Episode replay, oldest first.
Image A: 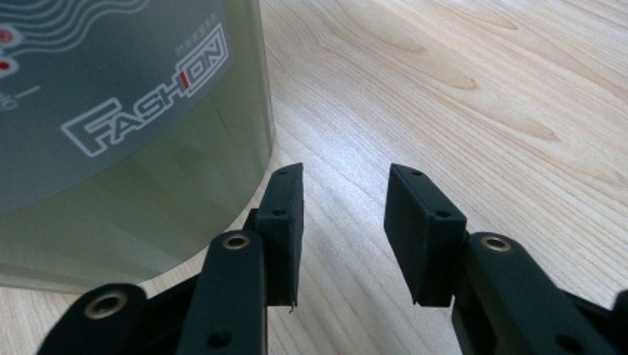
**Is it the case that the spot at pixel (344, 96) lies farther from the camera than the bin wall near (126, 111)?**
yes

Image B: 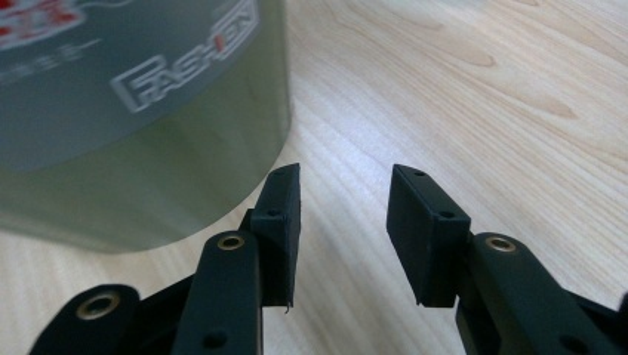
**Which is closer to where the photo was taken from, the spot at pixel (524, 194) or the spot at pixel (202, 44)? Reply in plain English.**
Going with the spot at pixel (202, 44).

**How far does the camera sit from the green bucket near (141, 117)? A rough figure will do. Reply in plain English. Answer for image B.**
Roughly 0.08m.

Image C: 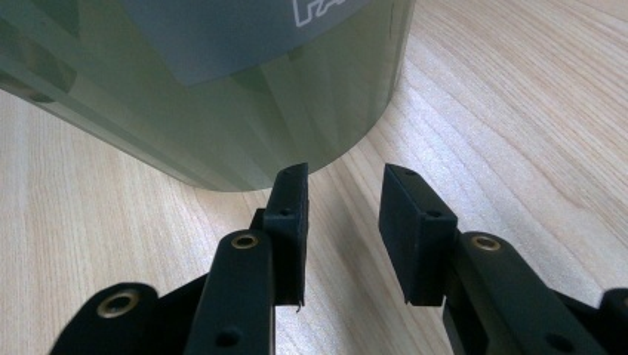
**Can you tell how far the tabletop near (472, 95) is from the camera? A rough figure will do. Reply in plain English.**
I'd say 0.15m.

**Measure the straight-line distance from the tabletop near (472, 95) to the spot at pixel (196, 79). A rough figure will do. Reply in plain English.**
About 0.13m, straight-line.

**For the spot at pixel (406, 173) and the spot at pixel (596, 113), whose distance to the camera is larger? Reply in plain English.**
The spot at pixel (596, 113) sits farther back.

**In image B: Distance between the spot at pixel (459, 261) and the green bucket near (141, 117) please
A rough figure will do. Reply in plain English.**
Straight line: 0.09m.

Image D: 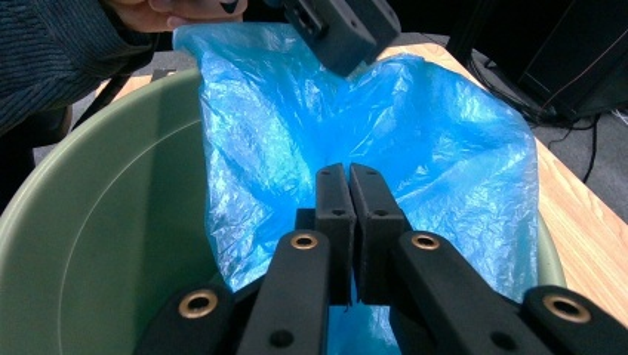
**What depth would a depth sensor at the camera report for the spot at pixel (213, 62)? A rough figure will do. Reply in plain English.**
0.16m from the camera.

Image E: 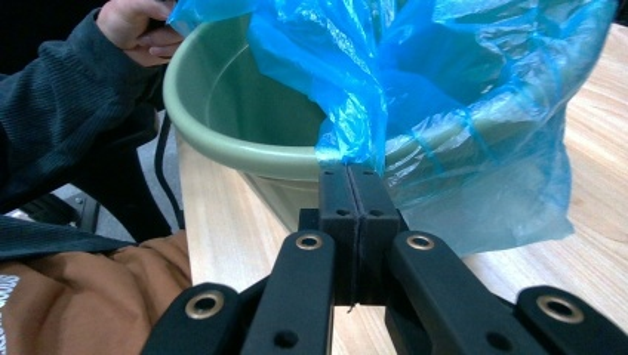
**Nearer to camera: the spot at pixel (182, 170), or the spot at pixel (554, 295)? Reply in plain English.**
The nearer one is the spot at pixel (554, 295).

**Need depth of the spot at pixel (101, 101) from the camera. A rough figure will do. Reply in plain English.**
Approximately 0.37m.

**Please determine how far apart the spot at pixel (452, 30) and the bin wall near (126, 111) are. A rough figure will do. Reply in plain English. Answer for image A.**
0.21m or so.

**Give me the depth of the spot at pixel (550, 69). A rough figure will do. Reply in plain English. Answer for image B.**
Roughly 0.18m.

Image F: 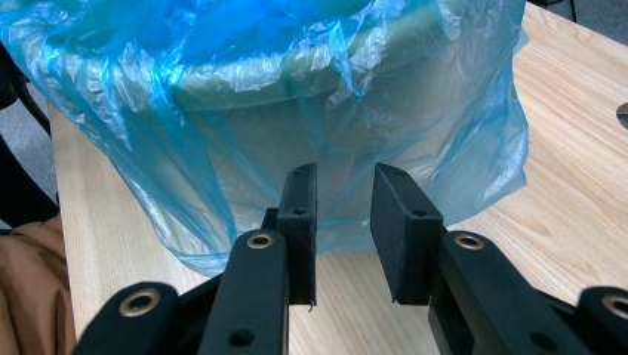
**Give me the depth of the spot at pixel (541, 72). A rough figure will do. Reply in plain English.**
Around 0.34m.

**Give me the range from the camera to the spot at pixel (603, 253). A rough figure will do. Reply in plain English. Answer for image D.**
It's 0.36m away.

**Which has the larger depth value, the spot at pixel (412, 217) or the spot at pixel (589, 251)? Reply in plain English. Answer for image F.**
The spot at pixel (589, 251) is the more distant one.

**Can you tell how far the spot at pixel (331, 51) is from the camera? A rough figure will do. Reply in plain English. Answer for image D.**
Depth: 0.15m.

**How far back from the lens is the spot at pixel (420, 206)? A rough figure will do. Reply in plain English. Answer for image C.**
Its depth is about 0.08m.

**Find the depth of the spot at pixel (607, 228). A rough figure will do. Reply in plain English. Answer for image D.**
Somewhere near 0.38m.

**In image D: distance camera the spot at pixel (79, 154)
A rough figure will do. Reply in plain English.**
Close to 0.15m.

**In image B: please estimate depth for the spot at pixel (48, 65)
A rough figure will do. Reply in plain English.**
Maybe 0.06m.

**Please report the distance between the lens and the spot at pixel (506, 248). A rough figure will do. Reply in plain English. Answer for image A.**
0.07m.

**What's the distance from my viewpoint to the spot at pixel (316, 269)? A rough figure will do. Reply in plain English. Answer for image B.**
The depth is 0.14m.

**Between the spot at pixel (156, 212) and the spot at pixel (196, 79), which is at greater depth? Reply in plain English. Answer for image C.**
I think the spot at pixel (156, 212).

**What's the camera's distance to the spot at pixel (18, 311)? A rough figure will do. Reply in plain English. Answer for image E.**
About 0.28m from the camera.

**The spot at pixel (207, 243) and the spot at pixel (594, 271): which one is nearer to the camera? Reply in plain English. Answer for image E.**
Pretty sure it's the spot at pixel (594, 271).

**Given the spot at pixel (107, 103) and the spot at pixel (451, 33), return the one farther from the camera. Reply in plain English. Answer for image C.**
I'd go with the spot at pixel (451, 33).

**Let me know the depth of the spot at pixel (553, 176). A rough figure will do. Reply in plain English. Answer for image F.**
0.27m from the camera.

